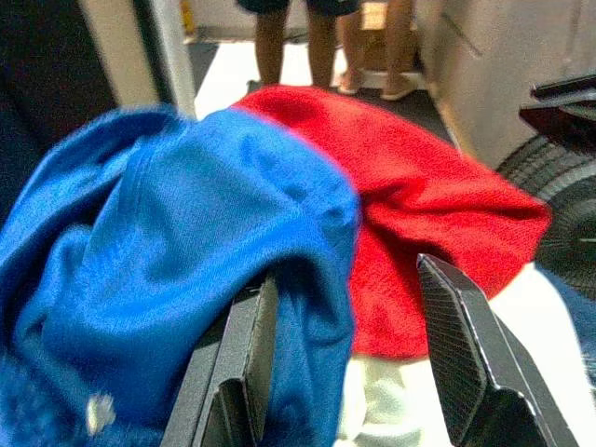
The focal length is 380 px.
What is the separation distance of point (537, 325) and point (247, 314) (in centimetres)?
12.9

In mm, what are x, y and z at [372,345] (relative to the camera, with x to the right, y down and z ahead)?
(26, 44, 139)

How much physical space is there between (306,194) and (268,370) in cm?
5.7

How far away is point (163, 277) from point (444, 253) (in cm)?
10.3

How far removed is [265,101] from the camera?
0.204 m

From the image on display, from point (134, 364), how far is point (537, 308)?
0.496ft

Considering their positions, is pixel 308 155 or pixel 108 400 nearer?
pixel 108 400

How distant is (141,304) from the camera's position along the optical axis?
8.8 centimetres

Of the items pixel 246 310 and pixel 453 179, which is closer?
pixel 246 310

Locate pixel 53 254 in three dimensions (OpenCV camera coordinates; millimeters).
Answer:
(-76, 9, 117)

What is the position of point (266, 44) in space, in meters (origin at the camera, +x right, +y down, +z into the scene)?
(-0.101, -0.537, 1.132)

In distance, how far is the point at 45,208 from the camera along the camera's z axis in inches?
5.23

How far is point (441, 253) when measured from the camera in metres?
0.147

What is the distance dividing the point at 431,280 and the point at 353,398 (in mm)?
58

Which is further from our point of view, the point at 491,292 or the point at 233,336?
the point at 491,292

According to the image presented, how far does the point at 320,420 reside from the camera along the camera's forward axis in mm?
104

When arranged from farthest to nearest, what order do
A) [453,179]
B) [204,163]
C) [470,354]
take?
1. [453,179]
2. [204,163]
3. [470,354]

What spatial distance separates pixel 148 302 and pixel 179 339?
0.013 m

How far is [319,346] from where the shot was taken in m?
0.110

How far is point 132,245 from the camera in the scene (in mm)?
106

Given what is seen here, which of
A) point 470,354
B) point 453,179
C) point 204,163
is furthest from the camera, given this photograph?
point 453,179

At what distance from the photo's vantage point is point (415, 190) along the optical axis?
6.50 inches

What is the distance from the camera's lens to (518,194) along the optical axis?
17.0cm
